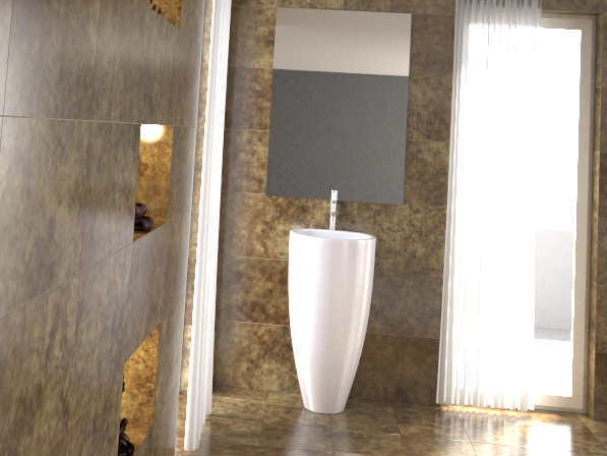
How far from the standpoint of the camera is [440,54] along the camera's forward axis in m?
4.94

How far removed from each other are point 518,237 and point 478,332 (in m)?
0.55

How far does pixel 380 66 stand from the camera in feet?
16.2

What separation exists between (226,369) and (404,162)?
5.01 feet

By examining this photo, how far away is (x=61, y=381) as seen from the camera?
2.04 metres

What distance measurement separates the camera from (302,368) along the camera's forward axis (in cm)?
481

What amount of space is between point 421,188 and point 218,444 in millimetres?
1758

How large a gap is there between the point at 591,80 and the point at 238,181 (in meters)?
2.08

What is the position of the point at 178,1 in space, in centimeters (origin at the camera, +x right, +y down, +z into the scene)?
(-46, -83, 318)

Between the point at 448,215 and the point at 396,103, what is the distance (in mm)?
675

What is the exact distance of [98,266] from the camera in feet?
7.46

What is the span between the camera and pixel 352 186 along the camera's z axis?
16.5ft

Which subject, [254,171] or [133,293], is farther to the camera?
[254,171]

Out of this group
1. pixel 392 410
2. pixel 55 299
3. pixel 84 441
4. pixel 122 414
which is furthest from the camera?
pixel 392 410

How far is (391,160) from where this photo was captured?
500 cm

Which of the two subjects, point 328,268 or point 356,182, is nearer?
point 328,268

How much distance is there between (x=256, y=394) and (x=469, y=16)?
94.1 inches

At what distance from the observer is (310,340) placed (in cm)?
472

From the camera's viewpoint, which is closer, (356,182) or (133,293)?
(133,293)

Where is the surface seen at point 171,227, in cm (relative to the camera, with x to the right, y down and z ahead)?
(-50, 0, 337)

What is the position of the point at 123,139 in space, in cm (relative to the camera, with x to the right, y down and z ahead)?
(-50, -24, 242)

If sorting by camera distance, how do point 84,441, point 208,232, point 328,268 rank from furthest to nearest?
point 328,268 > point 208,232 > point 84,441

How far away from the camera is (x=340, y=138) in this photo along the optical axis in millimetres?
4994
